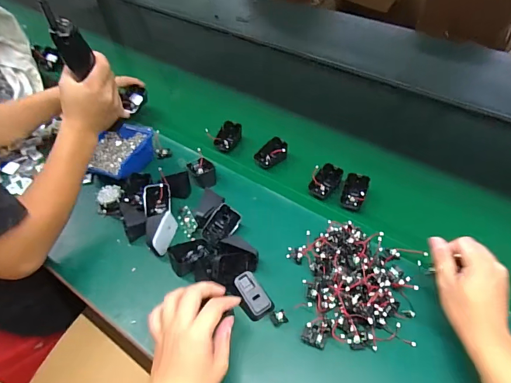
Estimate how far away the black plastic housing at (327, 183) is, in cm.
69.4
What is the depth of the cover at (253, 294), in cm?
54.2
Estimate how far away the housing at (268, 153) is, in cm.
74.7
